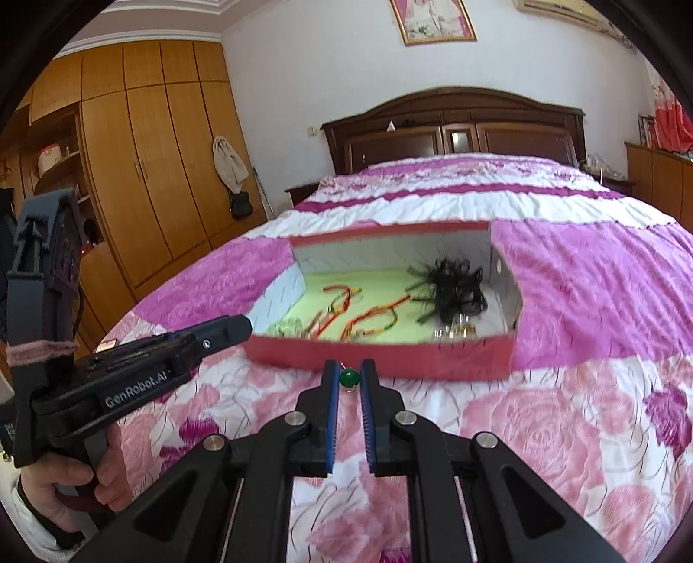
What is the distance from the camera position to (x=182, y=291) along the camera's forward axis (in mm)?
503

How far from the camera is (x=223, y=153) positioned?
73.78 inches

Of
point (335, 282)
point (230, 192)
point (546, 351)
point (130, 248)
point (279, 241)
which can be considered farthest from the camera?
point (230, 192)

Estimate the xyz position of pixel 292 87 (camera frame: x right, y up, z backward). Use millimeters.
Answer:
(-461, 1814, -1679)

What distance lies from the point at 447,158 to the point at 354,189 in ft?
2.076

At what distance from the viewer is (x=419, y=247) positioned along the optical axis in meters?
0.311

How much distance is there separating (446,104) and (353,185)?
101.7 centimetres

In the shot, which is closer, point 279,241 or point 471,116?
point 279,241

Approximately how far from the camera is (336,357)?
0.223 m

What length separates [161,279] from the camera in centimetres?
159.1

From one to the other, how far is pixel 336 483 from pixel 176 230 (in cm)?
208.5

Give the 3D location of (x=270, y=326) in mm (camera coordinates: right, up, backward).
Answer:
(-96, -31, -323)

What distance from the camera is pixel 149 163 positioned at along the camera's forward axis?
52.02 inches

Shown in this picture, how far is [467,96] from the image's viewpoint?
50.70 inches

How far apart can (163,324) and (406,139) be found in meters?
1.842

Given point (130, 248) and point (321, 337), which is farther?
point (130, 248)

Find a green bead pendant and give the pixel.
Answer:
(349, 378)

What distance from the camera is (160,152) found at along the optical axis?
1377 mm
